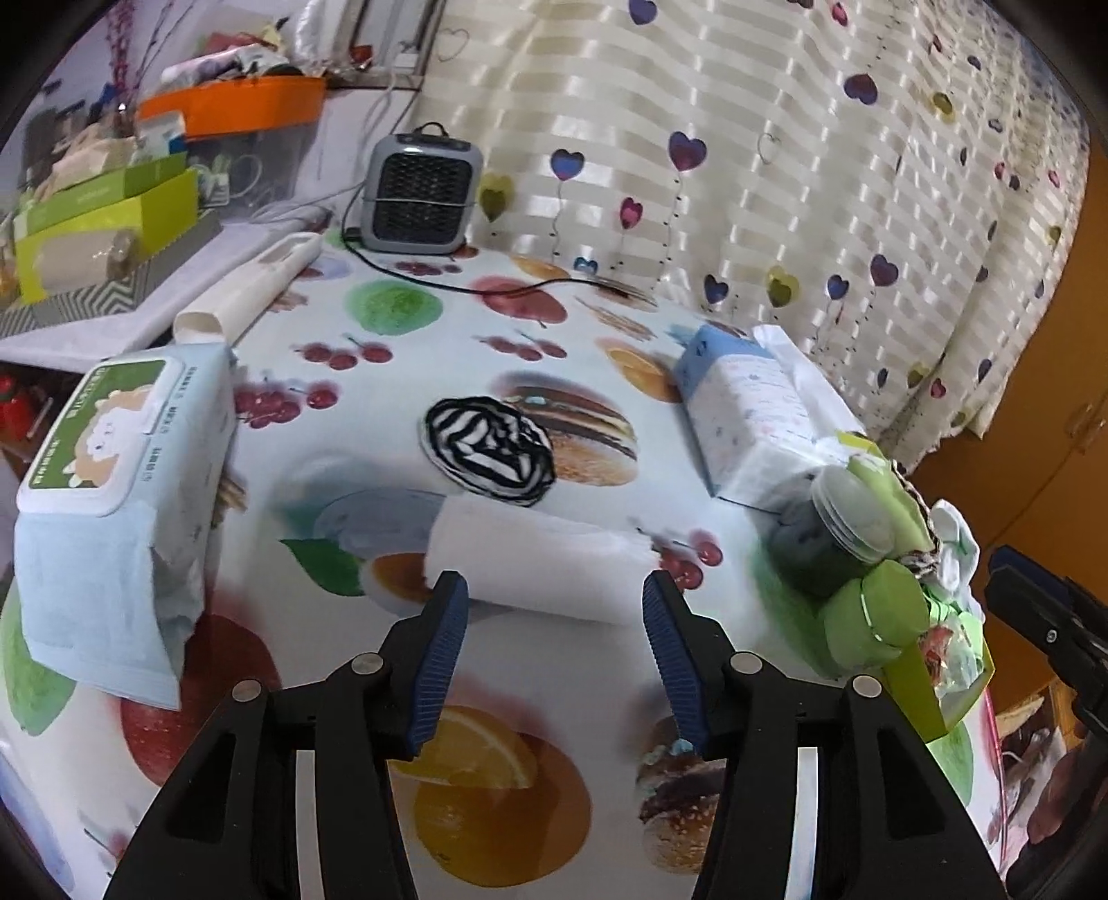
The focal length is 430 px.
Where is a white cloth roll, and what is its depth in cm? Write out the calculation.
Position in the image: (517, 557)
Edges: (530, 610), (552, 516)
Size in the image = sqrt((552 - 530)**2 + (610 - 516)**2) = 97 px
Real size ~ 4.2 cm
Depth = focal length * real size / size in the image = 430 * 4.2 / 97 = 18.6 cm
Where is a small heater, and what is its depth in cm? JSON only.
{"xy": [421, 179], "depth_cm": 34.0}
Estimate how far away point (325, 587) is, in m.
0.15
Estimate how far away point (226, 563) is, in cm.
14.3
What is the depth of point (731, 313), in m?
0.66
